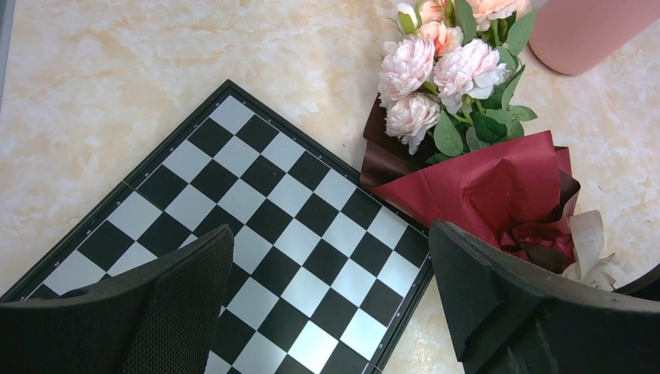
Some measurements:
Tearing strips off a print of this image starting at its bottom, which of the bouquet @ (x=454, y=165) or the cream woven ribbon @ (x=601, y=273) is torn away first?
The cream woven ribbon
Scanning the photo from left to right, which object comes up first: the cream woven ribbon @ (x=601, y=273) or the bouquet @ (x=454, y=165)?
The bouquet
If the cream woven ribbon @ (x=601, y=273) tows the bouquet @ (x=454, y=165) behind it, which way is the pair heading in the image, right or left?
Right
